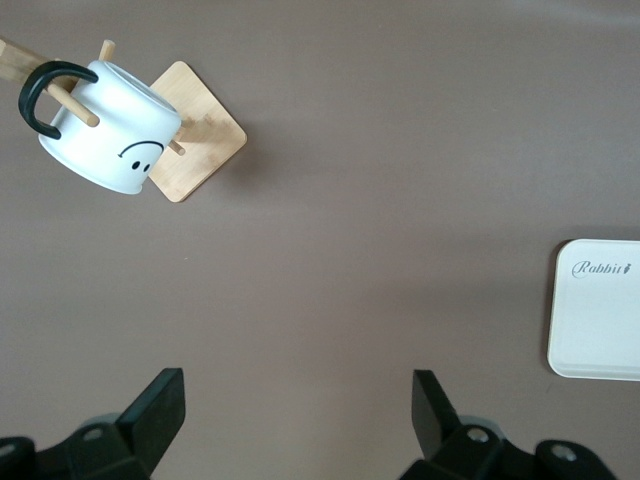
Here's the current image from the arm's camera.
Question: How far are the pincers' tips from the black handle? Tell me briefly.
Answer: My estimate: 0.308 m.

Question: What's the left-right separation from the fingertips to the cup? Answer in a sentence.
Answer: It comes to 0.169 m left.

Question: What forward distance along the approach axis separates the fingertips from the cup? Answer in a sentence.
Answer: It's 0.178 m.

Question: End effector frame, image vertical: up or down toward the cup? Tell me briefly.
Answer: Up, in the camera frame.

